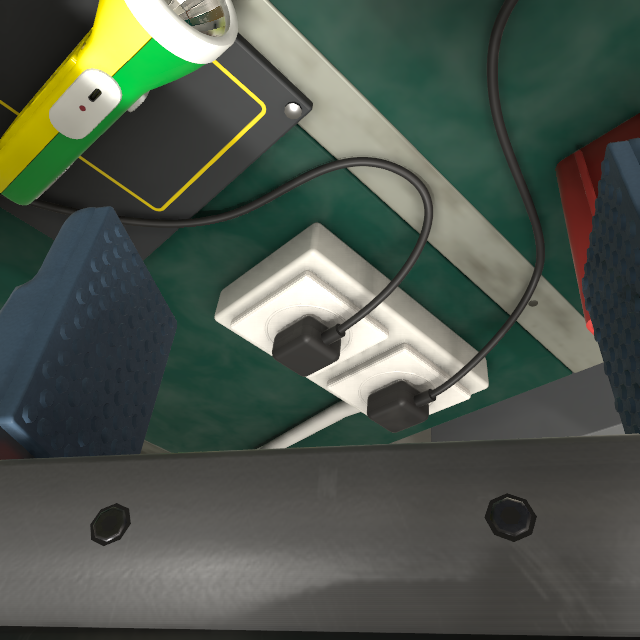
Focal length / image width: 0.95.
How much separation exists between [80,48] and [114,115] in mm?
33

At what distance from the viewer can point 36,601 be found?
64 mm

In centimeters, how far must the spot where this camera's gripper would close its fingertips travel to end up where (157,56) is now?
18.9

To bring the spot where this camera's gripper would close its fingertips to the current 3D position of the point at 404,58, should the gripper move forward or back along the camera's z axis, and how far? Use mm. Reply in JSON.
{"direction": "forward", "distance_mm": 192}

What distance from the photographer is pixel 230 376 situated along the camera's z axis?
0.568 m

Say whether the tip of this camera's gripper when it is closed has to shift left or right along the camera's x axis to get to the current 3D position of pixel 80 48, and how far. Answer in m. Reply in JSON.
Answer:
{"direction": "left", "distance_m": 0.121}

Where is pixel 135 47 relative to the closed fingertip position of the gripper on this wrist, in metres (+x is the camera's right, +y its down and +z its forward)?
(-0.088, -0.104, 0.136)

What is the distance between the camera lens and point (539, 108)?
33.6 cm

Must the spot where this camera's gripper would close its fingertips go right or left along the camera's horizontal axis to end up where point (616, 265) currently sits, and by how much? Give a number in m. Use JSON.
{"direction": "right", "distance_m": 0.045}

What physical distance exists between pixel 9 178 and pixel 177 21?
0.154 meters

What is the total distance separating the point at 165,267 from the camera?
1.518 ft

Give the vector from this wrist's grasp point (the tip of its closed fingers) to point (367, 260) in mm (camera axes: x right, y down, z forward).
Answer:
(27, -27, 307)

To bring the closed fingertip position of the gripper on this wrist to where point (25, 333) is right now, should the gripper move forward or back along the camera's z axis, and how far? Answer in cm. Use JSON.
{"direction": "back", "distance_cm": 2.8}

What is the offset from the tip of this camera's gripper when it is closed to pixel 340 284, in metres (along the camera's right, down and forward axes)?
(0.006, -0.009, 0.282)

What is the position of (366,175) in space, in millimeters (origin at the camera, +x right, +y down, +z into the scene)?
(29, -90, 381)

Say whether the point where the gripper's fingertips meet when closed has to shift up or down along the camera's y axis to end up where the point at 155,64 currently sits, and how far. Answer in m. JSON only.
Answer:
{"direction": "up", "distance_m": 0.099}

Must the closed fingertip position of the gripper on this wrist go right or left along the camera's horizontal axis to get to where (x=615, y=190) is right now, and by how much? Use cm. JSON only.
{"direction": "right", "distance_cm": 4.2}

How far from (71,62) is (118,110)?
2.9 cm

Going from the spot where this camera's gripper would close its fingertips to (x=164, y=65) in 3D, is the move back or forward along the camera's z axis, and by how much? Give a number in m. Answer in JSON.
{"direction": "forward", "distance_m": 0.143}

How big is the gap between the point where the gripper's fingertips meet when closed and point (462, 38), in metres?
0.231
